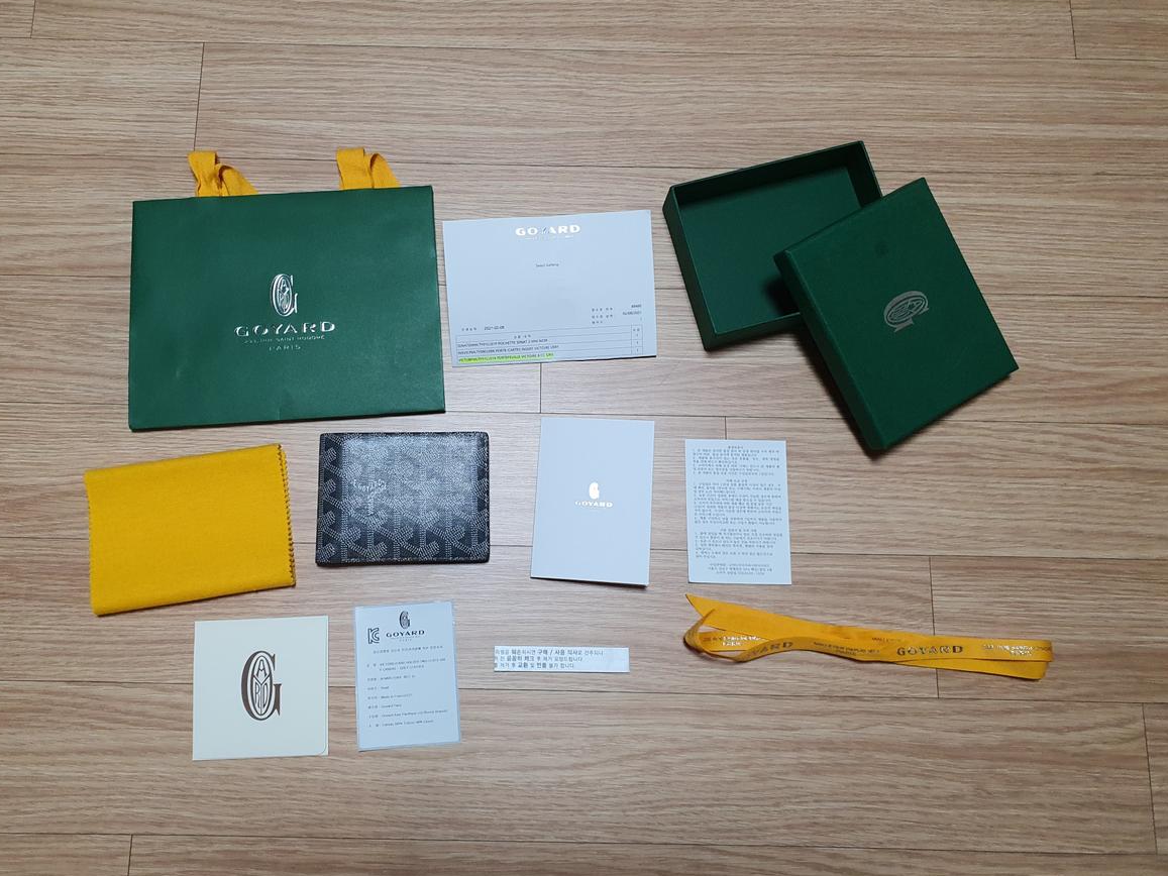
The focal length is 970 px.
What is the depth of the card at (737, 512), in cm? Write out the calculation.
Edges: (737, 439), (737, 584)
Real span ≈ 10.1 cm
Span in the image = 584 - 439 = 145 px
Depth = focal length × real span / span in the image = 970 × 10.1 / 145 = 67.6 cm
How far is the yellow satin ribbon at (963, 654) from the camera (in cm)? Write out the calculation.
Edges: (691, 625), (1045, 672)
Real span ≈ 24.0 cm
Span in the image = √((1045 - 691)² + (672 - 625)²) = 357 px
Depth = focal length × real span / span in the image = 970 × 24.0 / 357 = 65.2 cm
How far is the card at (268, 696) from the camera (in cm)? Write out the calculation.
Edges: (260, 618), (260, 758)
Real span ≈ 9.4 cm
Span in the image = 758 - 618 = 140 px
Depth = focal length × real span / span in the image = 970 × 9.4 / 140 = 65.1 cm
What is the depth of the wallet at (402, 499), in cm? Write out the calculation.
Edges: (317, 499), (490, 499)
Real span ≈ 11.9 cm
Span in the image = 490 - 317 = 173 px
Depth = focal length × real span / span in the image = 970 × 11.9 / 173 = 66.7 cm
